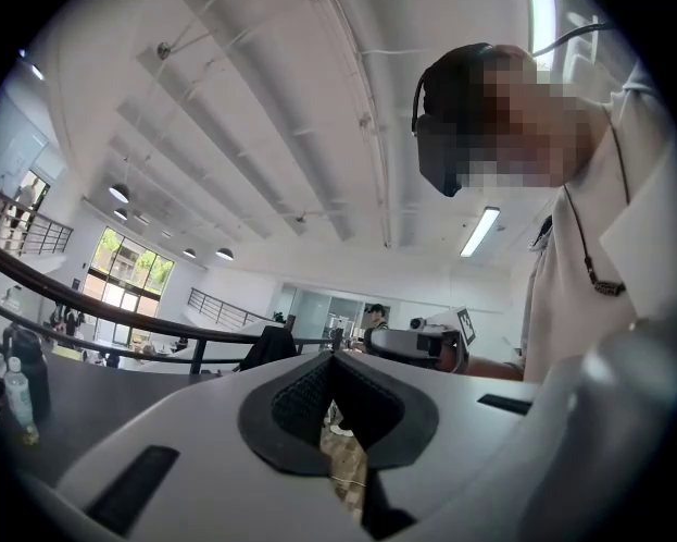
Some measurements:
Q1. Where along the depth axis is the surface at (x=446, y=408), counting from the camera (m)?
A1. 0.045 m

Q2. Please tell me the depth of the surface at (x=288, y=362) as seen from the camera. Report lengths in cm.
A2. 9.1 cm

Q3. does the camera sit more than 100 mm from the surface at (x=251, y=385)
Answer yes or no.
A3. no

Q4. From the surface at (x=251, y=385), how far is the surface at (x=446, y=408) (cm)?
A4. 8.4 cm

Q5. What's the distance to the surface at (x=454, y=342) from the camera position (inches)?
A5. 8.3 in

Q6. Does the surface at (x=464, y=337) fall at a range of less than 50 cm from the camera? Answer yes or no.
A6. yes

